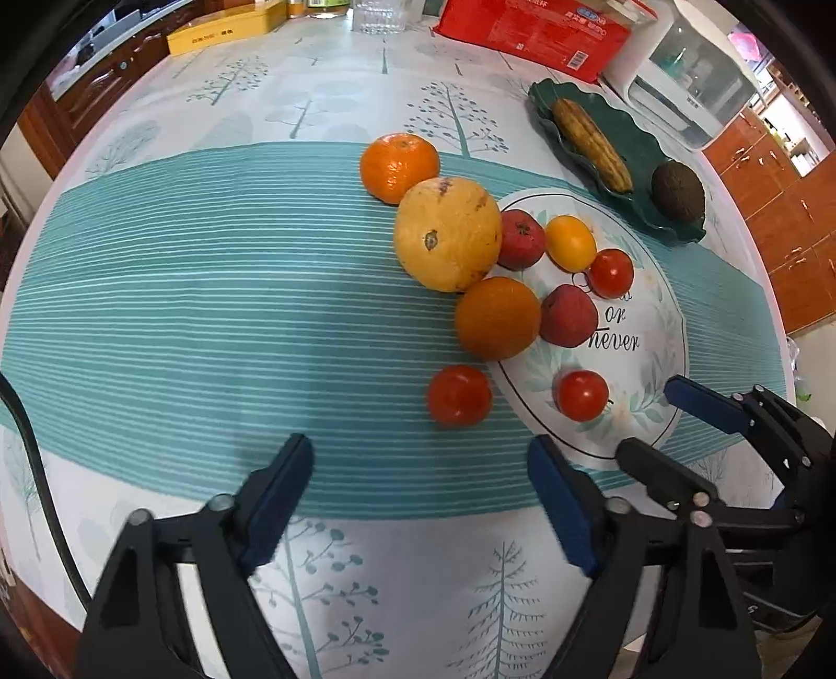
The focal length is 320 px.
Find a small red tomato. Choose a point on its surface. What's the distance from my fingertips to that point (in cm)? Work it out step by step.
Where the fingertips would meet: pixel (415, 437), depth ~ 13.1 cm
Small red tomato: pixel (460, 397), depth ~ 12.7 cm
Forward = object depth - fingertip depth = 12.7 - 13.1 = -0.4 cm
Right of the fingertips ~ 1.8 cm
Down from the fingertips ~ -1.7 cm
Straight-line distance = sqrt(forward**2 + right**2 + down**2) = sqrt((-0.4)**2 + 1.8**2 + (-1.7)**2) = 2.5 cm
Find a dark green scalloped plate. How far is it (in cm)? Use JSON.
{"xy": [637, 147], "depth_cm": 26.4}
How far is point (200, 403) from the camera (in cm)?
12.7
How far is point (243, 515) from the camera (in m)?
0.07
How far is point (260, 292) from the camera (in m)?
0.15
